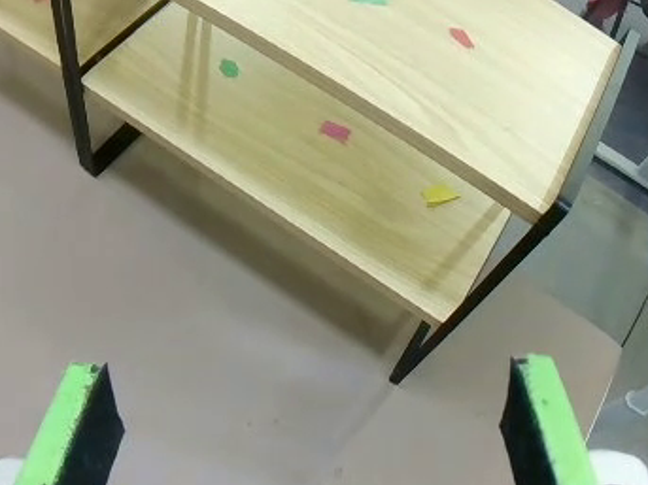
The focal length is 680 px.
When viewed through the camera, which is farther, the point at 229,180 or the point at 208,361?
the point at 208,361

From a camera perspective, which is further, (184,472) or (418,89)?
(184,472)

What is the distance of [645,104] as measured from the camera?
207.1 cm

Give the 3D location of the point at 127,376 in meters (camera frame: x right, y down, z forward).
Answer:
(-0.190, 0.132, 0.638)

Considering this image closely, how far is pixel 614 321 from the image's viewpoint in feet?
5.643

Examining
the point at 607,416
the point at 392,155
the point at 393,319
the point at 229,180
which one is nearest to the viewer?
the point at 229,180

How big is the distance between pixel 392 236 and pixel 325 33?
0.209 metres

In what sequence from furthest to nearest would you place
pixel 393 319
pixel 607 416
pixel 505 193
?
1. pixel 607 416
2. pixel 393 319
3. pixel 505 193

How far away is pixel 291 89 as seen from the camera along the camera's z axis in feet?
2.085

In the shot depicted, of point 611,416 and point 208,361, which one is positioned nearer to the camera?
point 208,361

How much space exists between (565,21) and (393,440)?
0.424 m

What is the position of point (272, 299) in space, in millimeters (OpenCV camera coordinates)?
(-53, 59, 708)

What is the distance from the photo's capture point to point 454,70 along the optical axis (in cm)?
43.8

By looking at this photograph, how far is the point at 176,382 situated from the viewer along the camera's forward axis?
0.645 meters

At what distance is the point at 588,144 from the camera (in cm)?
42.9

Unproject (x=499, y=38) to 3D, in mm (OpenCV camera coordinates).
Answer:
(127, -145, 463)

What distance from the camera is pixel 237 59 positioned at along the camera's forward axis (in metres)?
0.640

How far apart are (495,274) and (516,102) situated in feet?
0.387

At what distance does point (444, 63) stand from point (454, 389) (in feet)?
1.255

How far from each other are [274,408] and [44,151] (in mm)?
387

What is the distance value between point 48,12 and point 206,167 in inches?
9.69

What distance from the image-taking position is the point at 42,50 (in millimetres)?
599

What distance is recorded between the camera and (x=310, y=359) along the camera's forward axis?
2.247 feet
